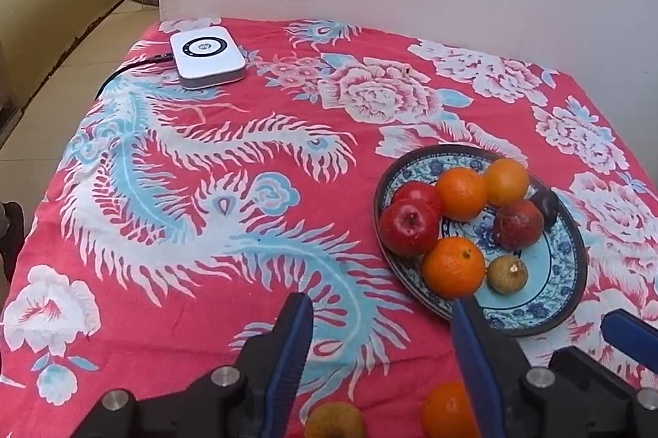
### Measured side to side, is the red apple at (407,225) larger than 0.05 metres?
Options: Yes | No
No

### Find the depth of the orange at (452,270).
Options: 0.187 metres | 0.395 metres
0.187 metres

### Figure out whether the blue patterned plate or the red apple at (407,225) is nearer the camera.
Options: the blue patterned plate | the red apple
the red apple

